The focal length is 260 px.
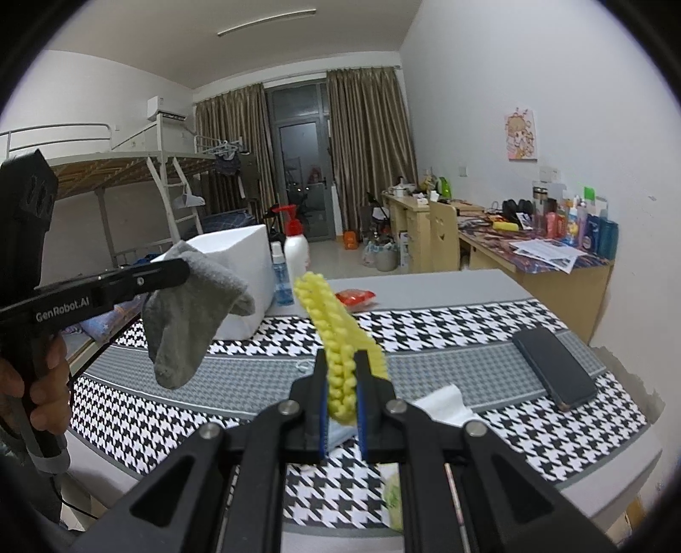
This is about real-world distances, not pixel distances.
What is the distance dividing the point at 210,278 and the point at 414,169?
3895mm

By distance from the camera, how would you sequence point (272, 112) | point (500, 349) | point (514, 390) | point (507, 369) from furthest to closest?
1. point (272, 112)
2. point (500, 349)
3. point (507, 369)
4. point (514, 390)

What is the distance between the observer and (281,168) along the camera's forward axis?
3.68 meters

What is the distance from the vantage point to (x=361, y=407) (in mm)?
80

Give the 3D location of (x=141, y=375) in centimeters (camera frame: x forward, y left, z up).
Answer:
(32.9, 33.8, -14.5)

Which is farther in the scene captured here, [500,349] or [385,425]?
[500,349]

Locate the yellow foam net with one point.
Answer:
(336, 336)

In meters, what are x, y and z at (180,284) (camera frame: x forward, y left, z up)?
(0.158, 0.112, 0.004)

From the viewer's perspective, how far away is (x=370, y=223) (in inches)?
133.85

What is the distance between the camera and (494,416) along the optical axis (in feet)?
0.73

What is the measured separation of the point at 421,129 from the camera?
2802mm

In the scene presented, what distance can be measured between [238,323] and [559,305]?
92.0 centimetres

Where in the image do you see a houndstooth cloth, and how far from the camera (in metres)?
(426, 328), 0.402 metres

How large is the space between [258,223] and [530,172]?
3604 mm

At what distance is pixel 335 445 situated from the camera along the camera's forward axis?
221 millimetres

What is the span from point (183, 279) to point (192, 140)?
14.878ft

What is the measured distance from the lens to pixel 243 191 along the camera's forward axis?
322.7 cm

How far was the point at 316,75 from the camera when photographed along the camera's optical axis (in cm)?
296.3

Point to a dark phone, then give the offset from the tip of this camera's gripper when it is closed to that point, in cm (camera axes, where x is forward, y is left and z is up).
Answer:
[553,366], offset (11.8, -27.8, -6.4)

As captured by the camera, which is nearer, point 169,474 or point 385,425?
point 169,474

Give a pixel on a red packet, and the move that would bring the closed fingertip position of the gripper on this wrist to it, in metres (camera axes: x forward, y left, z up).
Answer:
(356,297), offset (0.342, -0.026, 0.024)
